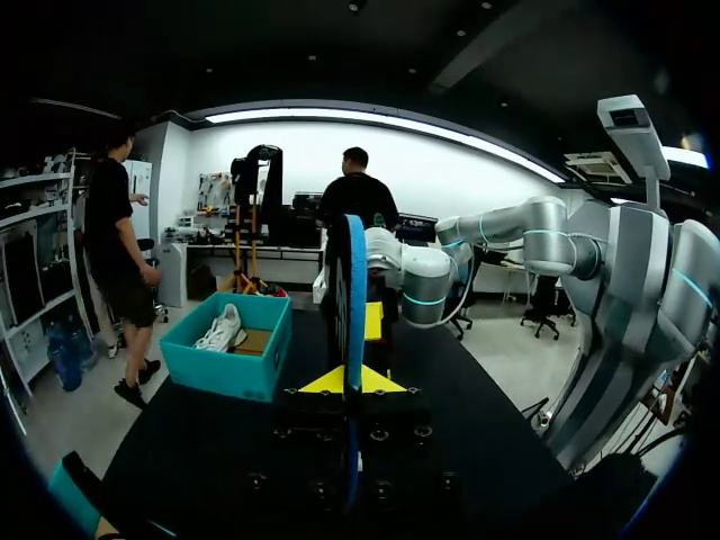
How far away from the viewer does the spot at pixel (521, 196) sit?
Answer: ~3.24 metres
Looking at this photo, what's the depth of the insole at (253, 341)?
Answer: ~0.74 metres
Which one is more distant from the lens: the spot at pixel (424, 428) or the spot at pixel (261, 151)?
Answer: the spot at pixel (261, 151)
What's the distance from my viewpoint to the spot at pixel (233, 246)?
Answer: ~2.60 metres
